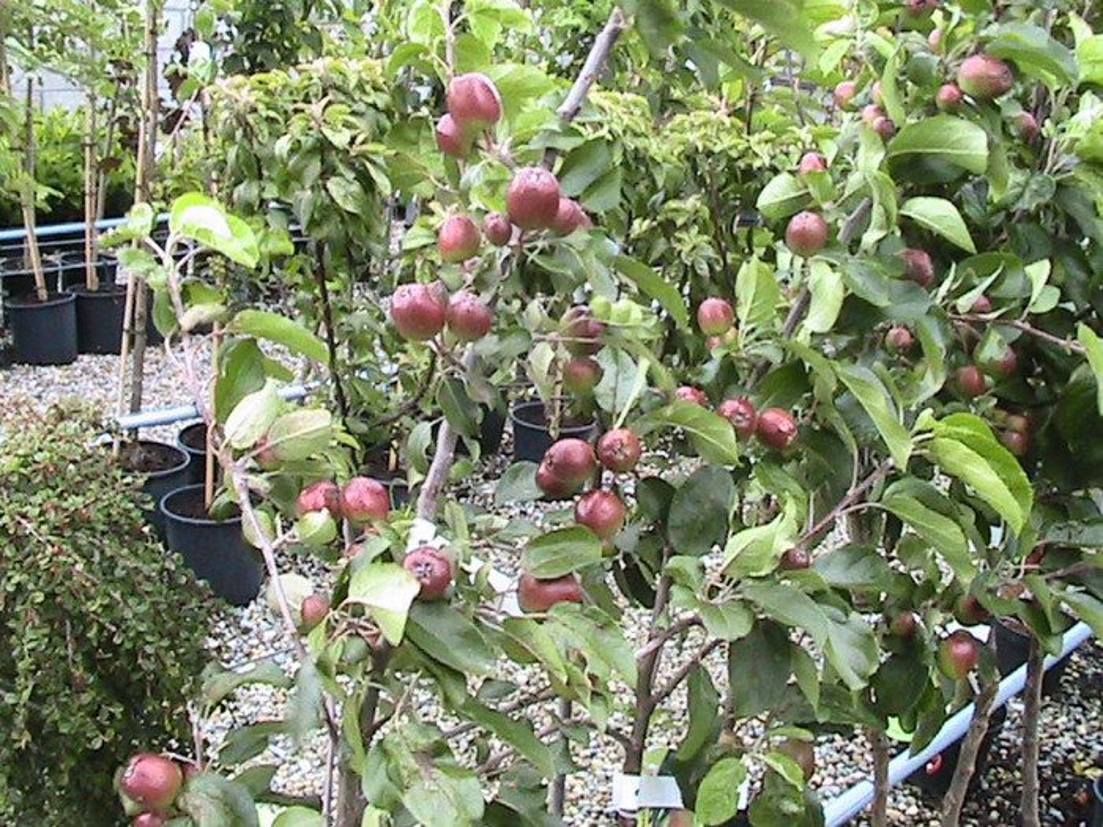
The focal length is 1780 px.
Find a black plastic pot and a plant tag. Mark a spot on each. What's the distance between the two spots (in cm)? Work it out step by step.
Black plastic pot: pixel (211, 547), depth ≈ 442.3 cm
Plant tag: pixel (645, 793), depth ≈ 233.0 cm
Difference across the image ≈ 98.2 cm
Depth difference = 442.3 − 233.0 = 209.3 cm
Straight-line distance = √(difference across the image² + depth difference²) = √(98.2² + 209.3²) = 231.2 cm
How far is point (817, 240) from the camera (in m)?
2.355
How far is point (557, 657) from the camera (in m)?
2.036
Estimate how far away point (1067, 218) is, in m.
2.644
